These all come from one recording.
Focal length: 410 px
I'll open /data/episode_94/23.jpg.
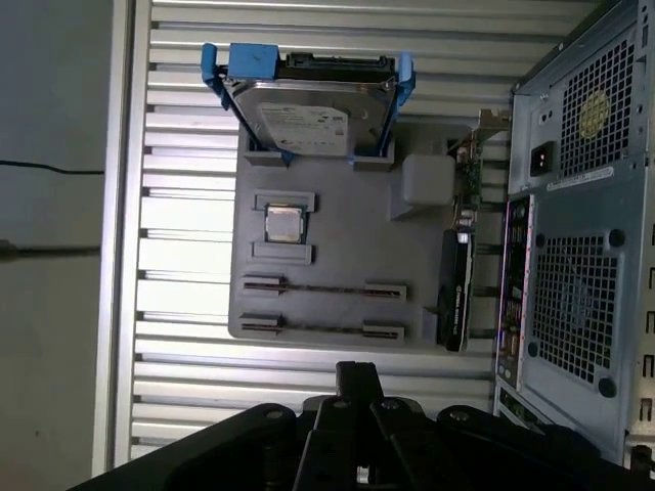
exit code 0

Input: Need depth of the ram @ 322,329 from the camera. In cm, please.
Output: Around 36.2 cm.
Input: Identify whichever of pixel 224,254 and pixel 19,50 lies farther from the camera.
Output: Pixel 19,50.
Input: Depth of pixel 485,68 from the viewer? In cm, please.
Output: It's about 37.2 cm away.
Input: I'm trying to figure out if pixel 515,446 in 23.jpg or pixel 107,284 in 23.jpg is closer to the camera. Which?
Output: Should be pixel 515,446 in 23.jpg.
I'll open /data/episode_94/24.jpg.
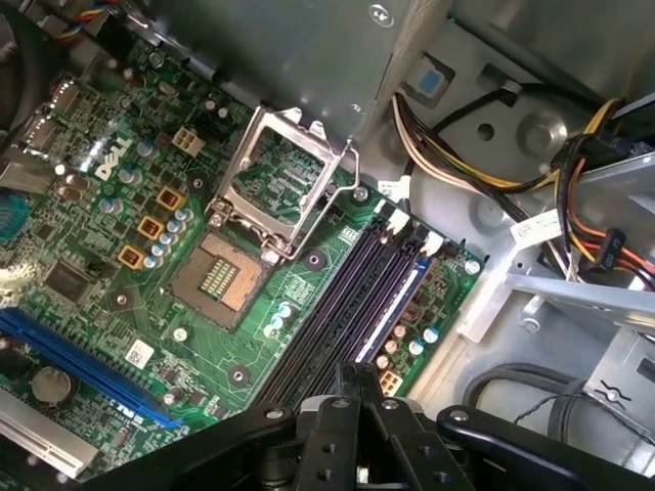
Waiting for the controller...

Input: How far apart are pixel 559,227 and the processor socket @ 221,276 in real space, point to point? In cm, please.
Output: Estimated: 17.1 cm.
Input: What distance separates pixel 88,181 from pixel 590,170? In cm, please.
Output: roughly 24.9 cm
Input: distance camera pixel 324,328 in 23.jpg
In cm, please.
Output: 36.4 cm.
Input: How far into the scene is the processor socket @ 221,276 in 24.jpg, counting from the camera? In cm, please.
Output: Somewhere near 21.8 cm.
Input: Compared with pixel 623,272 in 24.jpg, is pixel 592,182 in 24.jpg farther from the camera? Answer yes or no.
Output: No.
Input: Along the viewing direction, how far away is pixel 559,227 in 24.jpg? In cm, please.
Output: I'd say 19.1 cm.
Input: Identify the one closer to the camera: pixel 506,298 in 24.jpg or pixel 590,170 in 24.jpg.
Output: Pixel 590,170 in 24.jpg sits closer.
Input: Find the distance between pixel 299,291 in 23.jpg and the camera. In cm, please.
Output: It's about 36.8 cm away.
